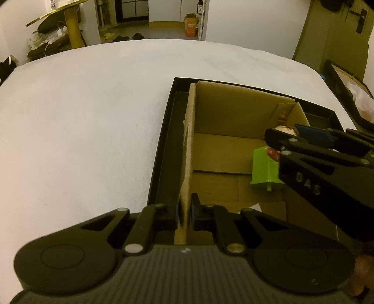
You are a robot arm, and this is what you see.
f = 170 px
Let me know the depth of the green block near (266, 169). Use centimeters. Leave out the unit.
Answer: 18.9
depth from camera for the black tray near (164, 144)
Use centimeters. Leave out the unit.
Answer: 24.6
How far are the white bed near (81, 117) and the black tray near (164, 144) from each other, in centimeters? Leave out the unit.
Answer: 18.8
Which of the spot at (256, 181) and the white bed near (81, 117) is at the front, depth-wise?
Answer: spot at (256, 181)
